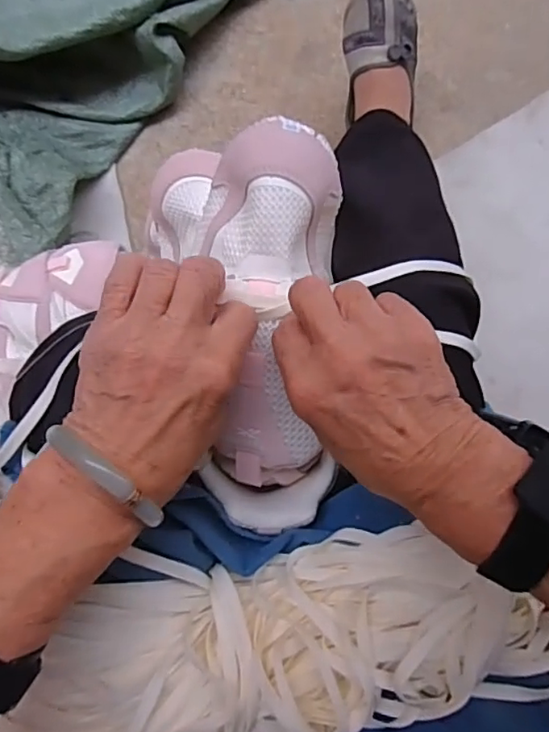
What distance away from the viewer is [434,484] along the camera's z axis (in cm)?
24.4

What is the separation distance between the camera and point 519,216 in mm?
740

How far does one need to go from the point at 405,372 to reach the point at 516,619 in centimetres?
17.8

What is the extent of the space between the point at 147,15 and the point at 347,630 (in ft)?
2.251

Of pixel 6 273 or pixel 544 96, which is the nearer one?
pixel 6 273

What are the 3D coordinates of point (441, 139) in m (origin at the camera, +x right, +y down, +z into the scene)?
(0.226, -0.307, 0.733)

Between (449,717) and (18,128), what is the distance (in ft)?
2.363

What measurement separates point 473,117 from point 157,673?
73.6 cm

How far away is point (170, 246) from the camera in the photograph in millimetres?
433

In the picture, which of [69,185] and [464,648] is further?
[69,185]

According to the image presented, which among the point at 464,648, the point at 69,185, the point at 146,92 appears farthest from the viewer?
the point at 146,92

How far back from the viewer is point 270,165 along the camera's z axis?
30.2cm

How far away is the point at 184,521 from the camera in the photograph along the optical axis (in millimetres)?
338

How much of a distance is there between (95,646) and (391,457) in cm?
20.9

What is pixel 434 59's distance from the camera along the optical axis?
74.1 cm

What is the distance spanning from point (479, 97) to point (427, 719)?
2.386ft

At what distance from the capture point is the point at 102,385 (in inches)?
9.81

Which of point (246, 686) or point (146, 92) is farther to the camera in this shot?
point (146, 92)

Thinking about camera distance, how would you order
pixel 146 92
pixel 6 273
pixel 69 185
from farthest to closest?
pixel 146 92 > pixel 69 185 > pixel 6 273

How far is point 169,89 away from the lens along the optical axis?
27.83 inches

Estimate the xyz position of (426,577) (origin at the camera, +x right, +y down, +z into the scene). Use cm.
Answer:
(8.8, 11.9, 31.8)

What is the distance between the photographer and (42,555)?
0.758 ft

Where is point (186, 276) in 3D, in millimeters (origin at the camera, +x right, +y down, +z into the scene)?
(-40, -42, 257)
